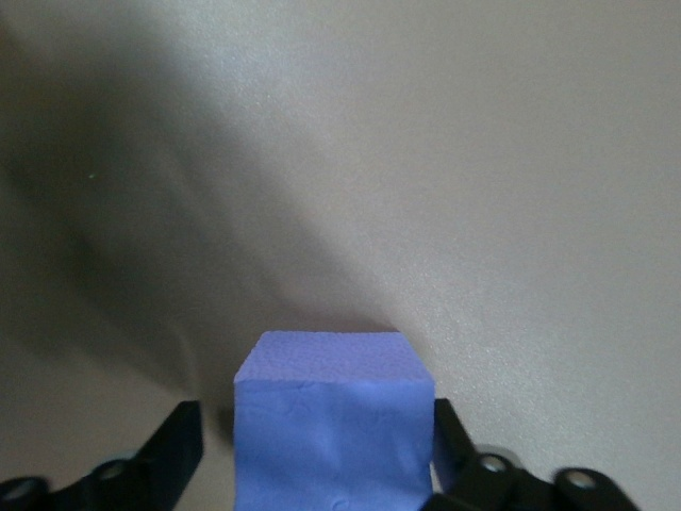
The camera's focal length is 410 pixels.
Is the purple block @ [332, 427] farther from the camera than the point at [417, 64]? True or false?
false
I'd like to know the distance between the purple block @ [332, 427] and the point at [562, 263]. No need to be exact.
124 mm
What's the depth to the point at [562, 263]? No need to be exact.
178 mm
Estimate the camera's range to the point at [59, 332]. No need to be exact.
171 mm
